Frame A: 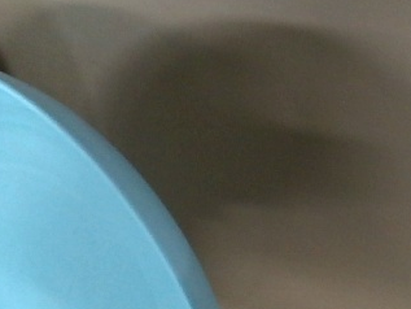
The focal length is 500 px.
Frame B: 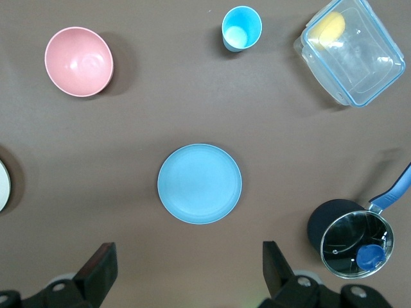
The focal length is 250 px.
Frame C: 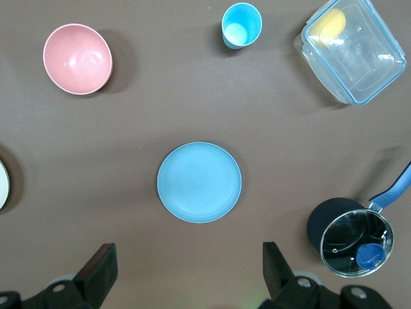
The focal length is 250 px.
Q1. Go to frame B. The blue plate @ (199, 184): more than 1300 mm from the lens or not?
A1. no

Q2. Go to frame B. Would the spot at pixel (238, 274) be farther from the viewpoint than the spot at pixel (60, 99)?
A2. yes

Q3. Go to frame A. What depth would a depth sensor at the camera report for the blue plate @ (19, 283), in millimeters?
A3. 198

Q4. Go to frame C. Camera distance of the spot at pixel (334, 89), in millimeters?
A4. 514

